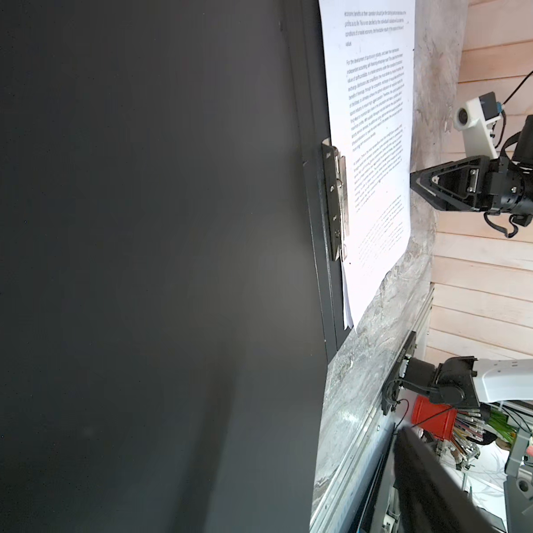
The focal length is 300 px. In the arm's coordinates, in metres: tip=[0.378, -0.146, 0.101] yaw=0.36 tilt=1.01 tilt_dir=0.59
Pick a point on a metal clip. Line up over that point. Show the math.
Metal clip: pixel (333, 160)
Spot straight below the gripper: (154, 364)
Gap right in the image: about 0.147 m
Gap up in the image: about 0.091 m
Image right, in the arm's axes = (cos(yaw), sin(yaw)) = (cos(0.36), sin(0.36)) = (0.936, 0.352)
Image up, in the arm's axes = (-sin(yaw), cos(yaw)) = (-0.352, 0.936)
Move = gap right * image right + gap up * image up = 0.147 * (0.936, 0.352) + 0.091 * (-0.352, 0.936) = (0.106, 0.137) m
New position = tip + move = (0.378, -0.146) + (0.106, 0.137) = (0.484, -0.009) m
Distance to move = sqrt(0.106^2 + 0.137^2) = 0.173 m
Lined up to begin with (within 0.02 m)? 0.173 >= 0.02, so no
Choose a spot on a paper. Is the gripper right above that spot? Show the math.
Paper: pixel (368, 30)
Spot straight below the gripper: (154, 364)
Gap right in the image: about 0.206 m
Gap up in the image: about 0.190 m
Image right, in the arm's axes = (cos(yaw), sin(yaw)) = (cos(0.36), sin(0.36)) = (0.936, 0.352)
Image up, in the arm's axes = (-sin(yaw), cos(yaw)) = (-0.352, 0.936)
Move = gap right * image right + gap up * image up = 0.206 * (0.936, 0.352) + 0.190 * (-0.352, 0.936) = (0.126, 0.250) m
New position = tip + move = (0.378, -0.146) + (0.126, 0.250) = (0.504, 0.104) m
Distance to move = sqrt(0.126^2 + 0.250^2) = 0.280 m
Lined up (within 0.02 m)? 0.280 >= 0.02, so no
